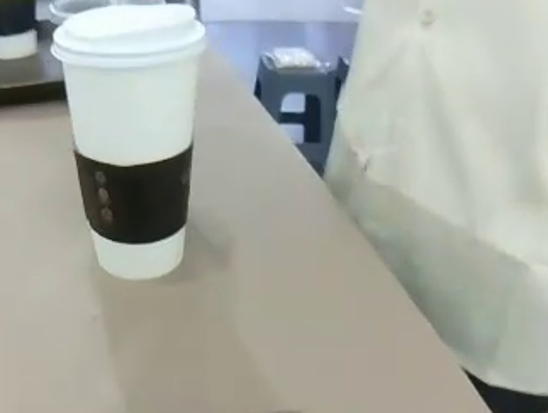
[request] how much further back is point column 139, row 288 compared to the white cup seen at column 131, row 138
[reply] about 2.0 inches
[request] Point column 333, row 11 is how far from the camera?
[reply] about 188.2 inches
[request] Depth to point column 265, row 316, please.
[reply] about 14.9 inches
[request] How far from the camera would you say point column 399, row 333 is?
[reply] about 14.8 inches
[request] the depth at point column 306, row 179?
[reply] about 21.2 inches
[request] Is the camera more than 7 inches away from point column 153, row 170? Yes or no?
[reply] yes
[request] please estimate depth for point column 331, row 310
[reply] about 15.4 inches
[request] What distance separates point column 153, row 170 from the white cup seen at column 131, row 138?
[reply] about 1.0 inches
